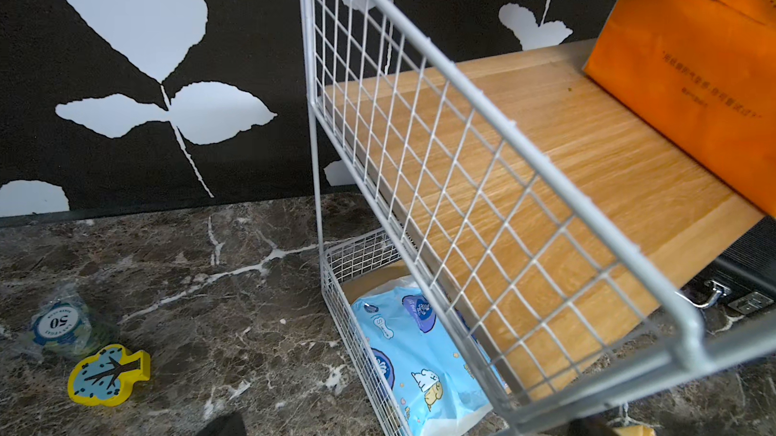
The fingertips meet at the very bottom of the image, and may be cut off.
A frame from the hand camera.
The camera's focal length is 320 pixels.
**Question:** Which way should you move, and how far in each direction, so you point directly at the orange box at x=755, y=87?
**Answer:** right 7.3 in, then up 3.3 in

**Question:** What's the sideways correction so the jaws line up with the blue pack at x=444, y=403?
**Answer:** right 1.1 in

**Question:** How far must I push the gripper forward so the fingertips line up with the orange box?
**Answer:** ~5.0 in

